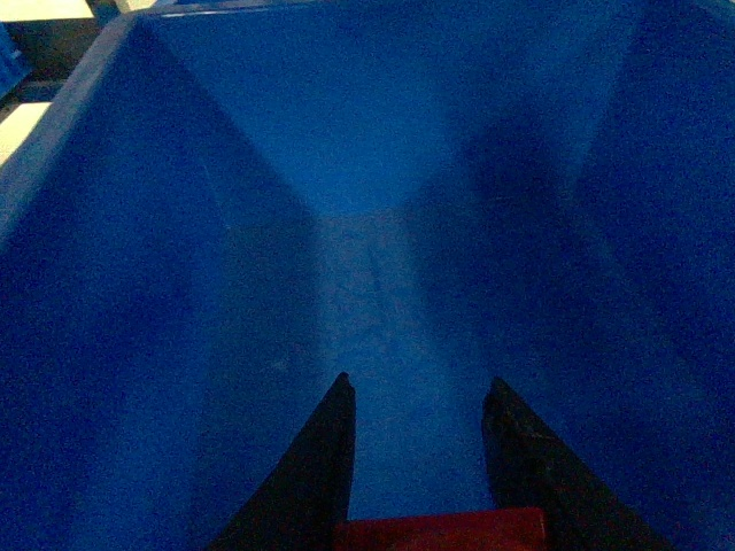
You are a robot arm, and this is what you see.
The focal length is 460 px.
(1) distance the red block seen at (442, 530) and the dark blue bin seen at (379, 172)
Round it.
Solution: 0.34 m
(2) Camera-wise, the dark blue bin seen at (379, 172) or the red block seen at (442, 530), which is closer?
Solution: the red block
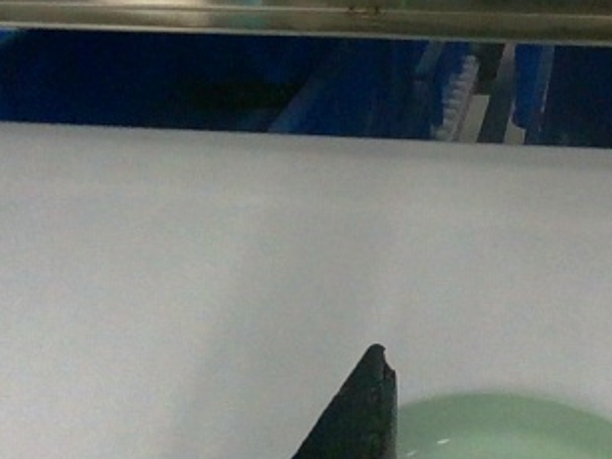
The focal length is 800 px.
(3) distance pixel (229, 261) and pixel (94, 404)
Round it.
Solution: 0.09 m
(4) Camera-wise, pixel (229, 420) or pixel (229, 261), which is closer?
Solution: pixel (229, 420)
